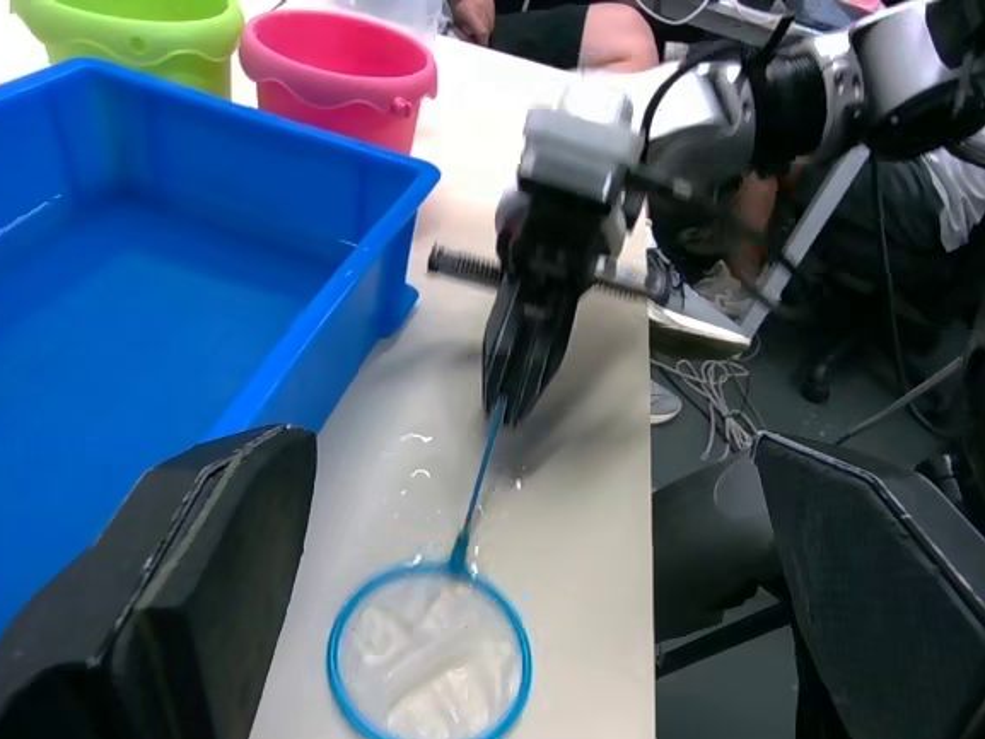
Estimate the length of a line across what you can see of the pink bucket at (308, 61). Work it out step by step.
Physical span ≈ 9.6 cm
Edge pixels: (242, 42), (421, 96)
Apparent span = √((421 - 242)² + (96 - 42)²) = 187 px
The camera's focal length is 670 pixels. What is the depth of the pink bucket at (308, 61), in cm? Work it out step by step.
Depth = focal length · physical span / apparent span = 670 · 9.6 / 187 = 34.4 cm
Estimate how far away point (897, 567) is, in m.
0.07
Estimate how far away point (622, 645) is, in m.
0.26
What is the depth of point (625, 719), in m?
0.24
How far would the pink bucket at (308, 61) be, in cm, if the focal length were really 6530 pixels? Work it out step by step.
Depth = focal length · physical span / apparent span = 6530 · 9.6 / 187 = 335.2 cm
